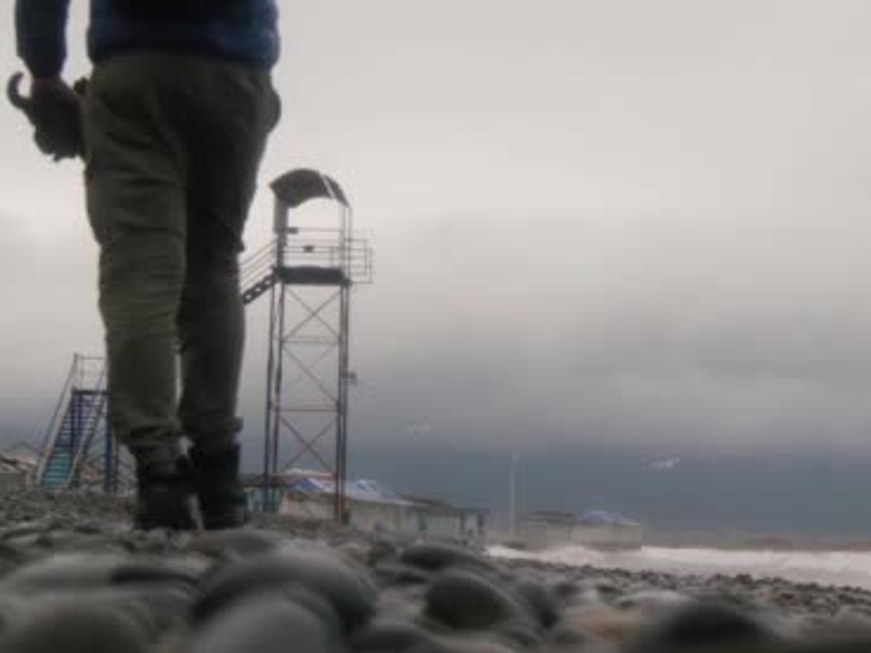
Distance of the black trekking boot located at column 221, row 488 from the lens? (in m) Estimated at 3.87 m.
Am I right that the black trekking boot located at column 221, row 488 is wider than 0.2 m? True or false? false
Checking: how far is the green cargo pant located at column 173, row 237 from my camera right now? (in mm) 3617 mm or so.
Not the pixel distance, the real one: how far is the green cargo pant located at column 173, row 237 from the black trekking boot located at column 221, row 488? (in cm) That's roughly 58 cm.
